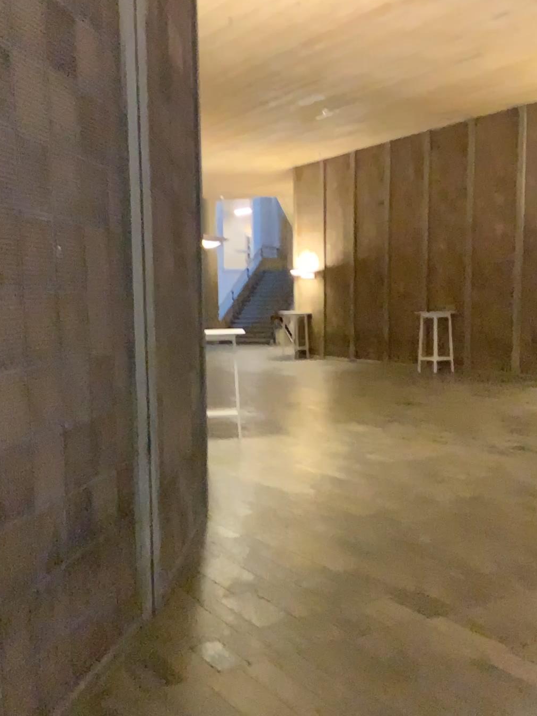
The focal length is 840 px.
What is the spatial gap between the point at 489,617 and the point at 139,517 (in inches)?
68.5

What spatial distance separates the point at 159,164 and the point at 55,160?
122 centimetres

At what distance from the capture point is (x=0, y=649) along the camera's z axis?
8.55ft

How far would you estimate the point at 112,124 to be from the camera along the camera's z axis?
140 inches

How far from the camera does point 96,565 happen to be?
11.0 ft

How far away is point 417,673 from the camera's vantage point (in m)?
3.42

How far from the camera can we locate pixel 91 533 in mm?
3319

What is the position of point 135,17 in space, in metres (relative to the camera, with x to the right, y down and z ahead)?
(-0.59, -1.50, 3.80)

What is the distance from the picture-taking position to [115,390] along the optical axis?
3.58 meters

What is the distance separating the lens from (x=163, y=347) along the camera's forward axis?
424 centimetres

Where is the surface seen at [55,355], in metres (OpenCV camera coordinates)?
(-0.76, -0.01, 3.00)

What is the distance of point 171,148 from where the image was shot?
4349 millimetres

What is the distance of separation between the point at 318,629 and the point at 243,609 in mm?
441

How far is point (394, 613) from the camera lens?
13.4 ft

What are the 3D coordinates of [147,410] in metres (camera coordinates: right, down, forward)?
(-0.57, 0.25, 3.98)
